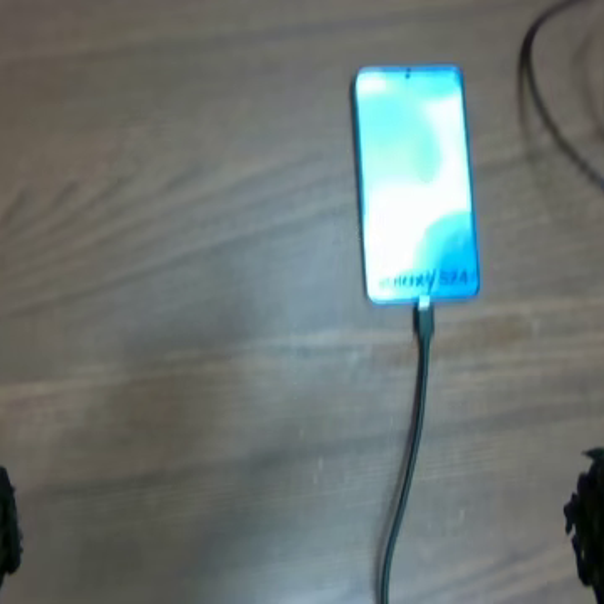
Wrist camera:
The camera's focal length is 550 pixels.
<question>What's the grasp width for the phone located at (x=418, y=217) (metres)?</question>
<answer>0.075 m, roughly.</answer>
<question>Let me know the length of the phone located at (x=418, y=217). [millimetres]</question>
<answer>156 mm end to end.</answer>
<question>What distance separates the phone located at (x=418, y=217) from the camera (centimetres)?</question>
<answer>36.1 cm, roughly.</answer>
